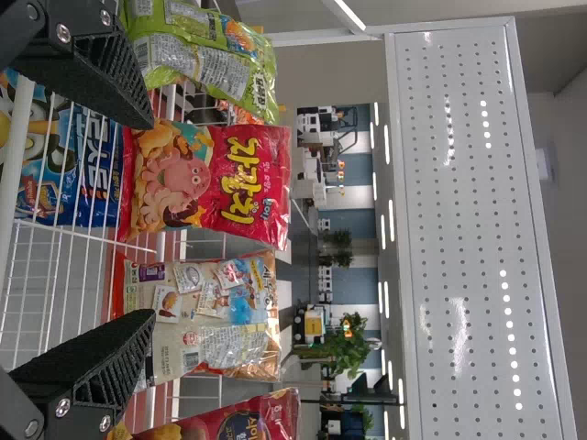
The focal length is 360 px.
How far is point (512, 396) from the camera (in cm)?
43.4
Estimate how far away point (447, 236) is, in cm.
47.4
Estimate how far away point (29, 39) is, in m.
0.089
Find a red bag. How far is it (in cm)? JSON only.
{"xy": [213, 178], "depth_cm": 44.6}
